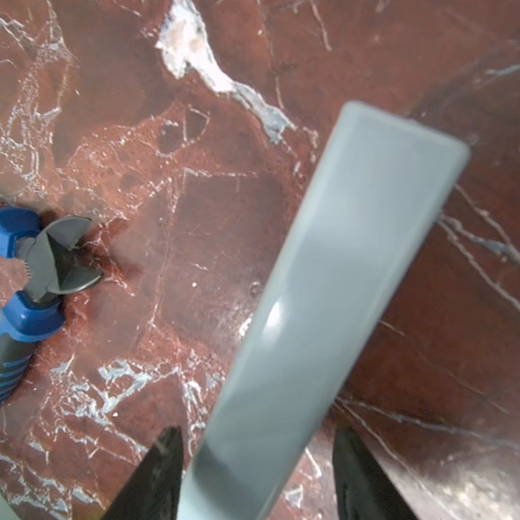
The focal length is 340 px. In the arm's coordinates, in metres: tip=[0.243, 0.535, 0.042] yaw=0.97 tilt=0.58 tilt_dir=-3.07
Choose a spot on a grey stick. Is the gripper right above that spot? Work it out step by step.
Grey stick: at (354, 248)
Going straight down, the gripper lands at: (257, 445)
Gap right in the picture ≈ 0.027 m
Gap up in the picture ≈ 0.052 m
Picture right, in the arm's axes = (cos(yaw), sin(yaw)) = (cos(0.97), sin(0.97)) = (0.565, 0.825)
Picture up, in the arm's axes = (-sin(yaw), cos(yaw)) = (-0.825, 0.565)
Move = gap right · picture right + gap up · picture up = 0.027 · (0.565, 0.825) + 0.052 · (-0.825, 0.565) = (-0.028, 0.052) m
Goal = tip + move = (0.243, 0.535) + (-0.028, 0.052) = (0.215, 0.587) m
Length of the move = √((-0.028)² + 0.052²) = 0.059 m
Lined up (within 0.02 m)? 0.059 ≥ 0.02, so no
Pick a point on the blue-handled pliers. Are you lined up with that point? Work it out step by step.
Blue-handled pliers: at (45, 270)
Going straight down, the gripper lands at: (257, 445)
Gap right in the picture ≈ -0.101 m
Gap up in the picture ≈ 0.043 m
Picture right, in the arm's axes = (cos(yaw), sin(yaw)) = (cos(0.97), sin(0.97)) = (0.565, 0.825)
Picture up, in the arm's axes = (-sin(yaw), cos(yaw)) = (-0.825, 0.565)
Move = gap right · picture right + gap up · picture up = -0.101 · (0.565, 0.825) + 0.043 · (-0.825, 0.565) = (-0.093, -0.059) m
Goal = tip + move = (0.243, 0.535) + (-0.093, -0.059) = (0.150, 0.476) m
Length of the move = √((-0.093)² + (-0.059)²) = 0.110 m
Lined up (within 0.02 m)? 0.110 ≥ 0.02, so no
